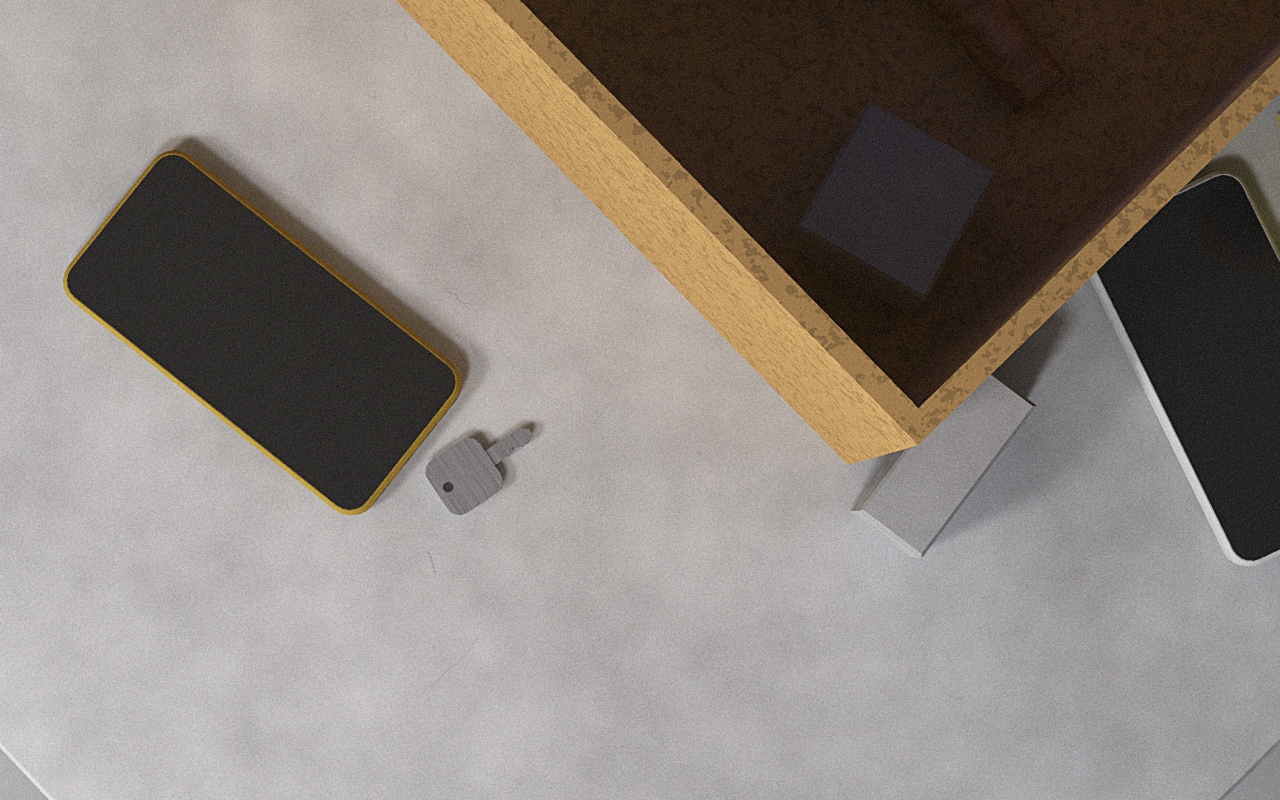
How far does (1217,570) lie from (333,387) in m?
0.342

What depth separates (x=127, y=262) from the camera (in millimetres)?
813

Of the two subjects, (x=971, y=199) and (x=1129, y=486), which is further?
(x=1129, y=486)

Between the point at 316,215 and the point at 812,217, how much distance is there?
0.639 ft

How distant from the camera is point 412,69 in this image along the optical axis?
0.825 meters

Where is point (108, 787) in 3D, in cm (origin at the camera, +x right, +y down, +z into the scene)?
(-20.1, 14.7, 81.1)

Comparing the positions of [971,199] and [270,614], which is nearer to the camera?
[971,199]

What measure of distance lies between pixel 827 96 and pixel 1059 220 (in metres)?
0.100

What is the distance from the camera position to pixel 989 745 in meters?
0.809

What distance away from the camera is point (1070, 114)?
0.819m

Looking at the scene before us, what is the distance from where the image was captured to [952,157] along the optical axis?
76.5 cm

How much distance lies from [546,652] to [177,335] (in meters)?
0.185

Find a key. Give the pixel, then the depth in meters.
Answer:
(472,471), 0.812 meters

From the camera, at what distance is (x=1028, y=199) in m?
0.817

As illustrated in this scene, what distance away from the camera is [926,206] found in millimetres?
764

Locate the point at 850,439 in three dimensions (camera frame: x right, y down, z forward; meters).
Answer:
(0.072, 0.014, 0.733)

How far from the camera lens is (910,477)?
77.7cm
